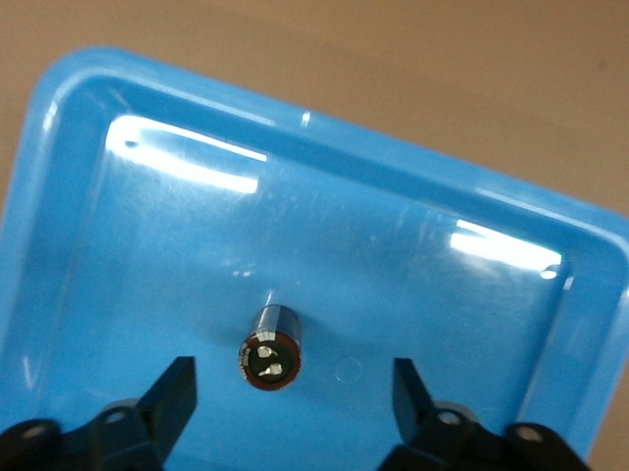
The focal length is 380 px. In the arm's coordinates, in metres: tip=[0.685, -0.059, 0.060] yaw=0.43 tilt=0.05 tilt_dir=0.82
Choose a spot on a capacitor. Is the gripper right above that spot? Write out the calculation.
Capacitor: at (269, 357)
Spot straight below the gripper: (294, 367)
Gap right in the image ≈ -0.011 m
Gap up in the image ≈ 0.005 m
Image right, in the arm's axes = (cos(yaw), sin(yaw)) = (cos(0.43), sin(0.43)) = (0.909, 0.417)
Image up, in the arm's axes = (-sin(yaw), cos(yaw)) = (-0.417, 0.909)
Move = gap right × image right + gap up × image up = -0.011 × (0.909, 0.417) + 0.005 × (-0.417, 0.909) = (-0.012, 0.000) m
New position = tip + move = (0.685, -0.059) + (-0.012, 0.000) = (0.673, -0.059) m
Distance to move = √((-0.012)² + 0.000²) = 0.012 m
Lined up (within 0.02 m)? 0.012 < 0.02, so yes
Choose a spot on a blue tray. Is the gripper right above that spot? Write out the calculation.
Blue tray: at (180, 201)
Spot straight below the gripper: (294, 367)
Gap right in the image ≈ -0.064 m
Gap up in the image ≈ 0.081 m
Image right, in the arm's axes = (cos(yaw), sin(yaw)) = (cos(0.43), sin(0.43)) = (0.909, 0.417)
Image up, in the arm's axes = (-sin(yaw), cos(yaw)) = (-0.417, 0.909)
Move = gap right × image right + gap up × image up = -0.064 × (0.909, 0.417) + 0.081 × (-0.417, 0.909) = (-0.092, 0.047) m
New position = tip + move = (0.685, -0.059) + (-0.092, 0.047) = (0.593, -0.012) m
Distance to move = √((-0.092)² + 0.047²) = 0.103 m
Lined up (within 0.02 m)? 0.103 ≥ 0.02, so no
